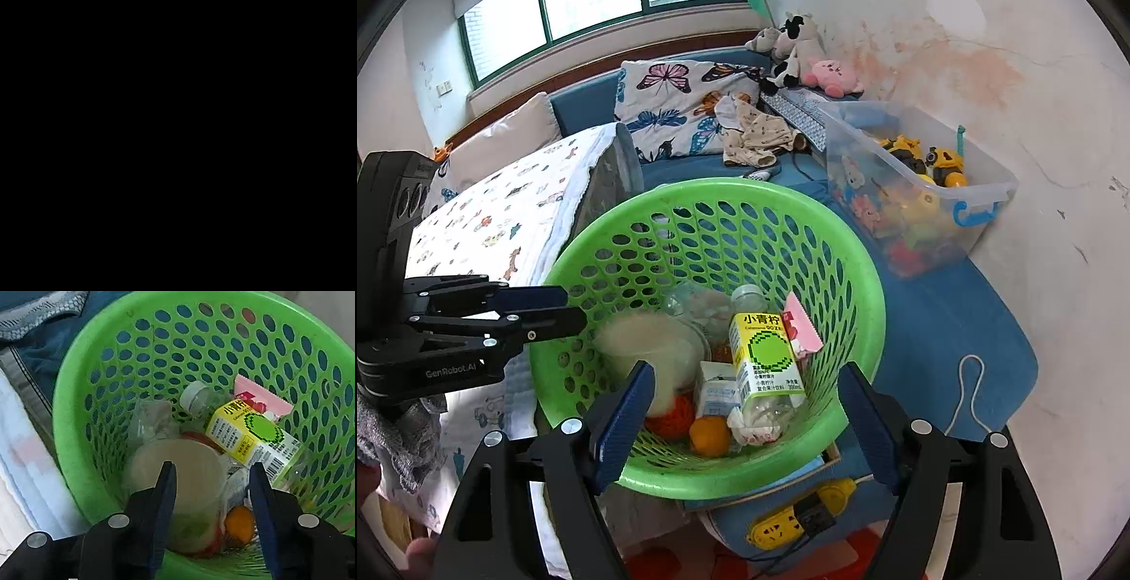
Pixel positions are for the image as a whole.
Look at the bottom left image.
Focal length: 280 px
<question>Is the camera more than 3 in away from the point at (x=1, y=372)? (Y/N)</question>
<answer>Y</answer>
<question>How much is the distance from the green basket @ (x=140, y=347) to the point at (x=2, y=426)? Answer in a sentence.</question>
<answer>The estimated distance from the point at (x=2, y=426) to the green basket @ (x=140, y=347) is 5.7 in.</answer>
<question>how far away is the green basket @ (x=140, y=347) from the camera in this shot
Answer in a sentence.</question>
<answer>The green basket @ (x=140, y=347) lies at roughly 9.7 in from the camera.</answer>
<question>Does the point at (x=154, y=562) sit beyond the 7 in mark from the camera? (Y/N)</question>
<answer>N</answer>
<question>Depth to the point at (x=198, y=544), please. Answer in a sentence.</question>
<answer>From the lens, the point at (x=198, y=544) is about 9.7 in away.</answer>
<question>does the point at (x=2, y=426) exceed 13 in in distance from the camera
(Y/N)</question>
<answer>N</answer>
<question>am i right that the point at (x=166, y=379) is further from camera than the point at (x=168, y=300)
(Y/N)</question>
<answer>Y</answer>
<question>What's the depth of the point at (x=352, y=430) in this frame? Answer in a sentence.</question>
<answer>Looking through the camera, the point at (x=352, y=430) is about 8.9 in away.</answer>
